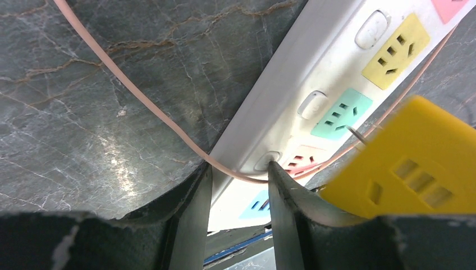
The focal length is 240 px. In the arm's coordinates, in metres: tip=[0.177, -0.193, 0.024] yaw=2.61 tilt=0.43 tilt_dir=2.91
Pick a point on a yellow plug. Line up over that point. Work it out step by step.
Yellow plug: pixel (415, 163)
Spot straight below the gripper: (238, 166)
Gap right in the image ≈ 0.050 m
Gap up in the image ≈ 0.043 m
Image right, in the arm's axes = (cos(yaw), sin(yaw)) = (cos(2.61), sin(2.61)) = (-0.862, 0.507)
Image up, in the arm's axes = (-sin(yaw), cos(yaw)) = (-0.507, -0.862)
Move = gap right * image right + gap up * image up = 0.050 * (-0.862, 0.507) + 0.043 * (-0.507, -0.862) = (-0.065, -0.012) m
Target = tip + move = (0.177, -0.193) + (-0.065, -0.012) = (0.112, -0.205) m
Distance to move = sqrt((-0.065)^2 + (-0.012)^2) = 0.066 m
Lined up to begin with (within 0.02 m)? 0.066 >= 0.02, so no
